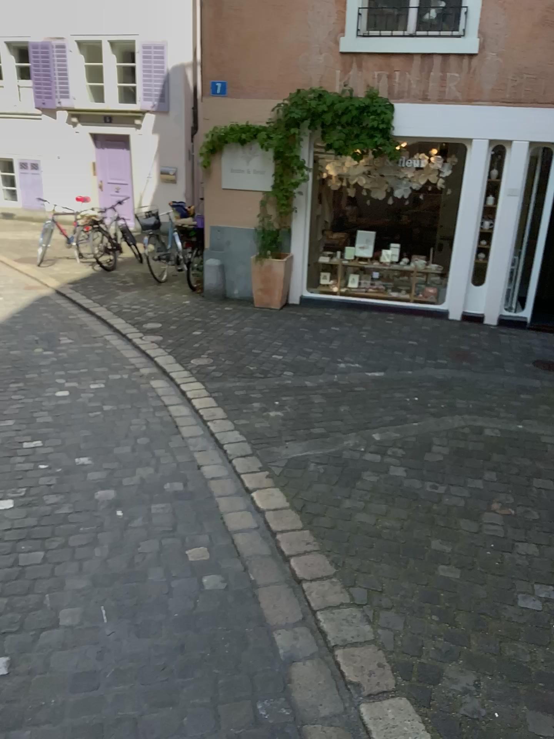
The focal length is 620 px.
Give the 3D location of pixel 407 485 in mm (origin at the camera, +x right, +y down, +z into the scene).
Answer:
(653, 596, 3129)

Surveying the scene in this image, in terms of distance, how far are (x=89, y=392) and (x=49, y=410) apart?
16.0 inches

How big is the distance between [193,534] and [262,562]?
36 centimetres

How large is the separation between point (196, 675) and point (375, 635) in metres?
0.59

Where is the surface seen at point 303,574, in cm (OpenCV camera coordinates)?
(9, 79, 235)

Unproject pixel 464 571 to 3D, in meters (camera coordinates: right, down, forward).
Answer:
(0.73, 0.80, 2.42)

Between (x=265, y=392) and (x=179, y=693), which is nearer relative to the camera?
(x=179, y=693)

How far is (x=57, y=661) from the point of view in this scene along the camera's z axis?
1.91 m

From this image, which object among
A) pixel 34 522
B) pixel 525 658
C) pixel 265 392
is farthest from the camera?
pixel 265 392

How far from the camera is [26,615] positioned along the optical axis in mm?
2115

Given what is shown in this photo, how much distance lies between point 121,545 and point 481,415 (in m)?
2.59

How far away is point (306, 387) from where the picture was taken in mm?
4699

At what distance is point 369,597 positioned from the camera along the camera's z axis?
2223 millimetres

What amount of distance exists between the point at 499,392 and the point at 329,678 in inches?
130

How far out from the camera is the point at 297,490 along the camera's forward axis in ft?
9.96

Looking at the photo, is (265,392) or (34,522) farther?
(265,392)

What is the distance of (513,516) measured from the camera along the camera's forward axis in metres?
2.86

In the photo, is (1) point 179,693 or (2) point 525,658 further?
(2) point 525,658

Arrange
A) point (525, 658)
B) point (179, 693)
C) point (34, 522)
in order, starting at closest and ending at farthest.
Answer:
point (179, 693) → point (525, 658) → point (34, 522)

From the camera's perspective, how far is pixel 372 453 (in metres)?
3.48

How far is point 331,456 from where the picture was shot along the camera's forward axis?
3434 millimetres

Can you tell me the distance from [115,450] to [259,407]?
1.09 m

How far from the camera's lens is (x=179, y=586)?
7.57 ft
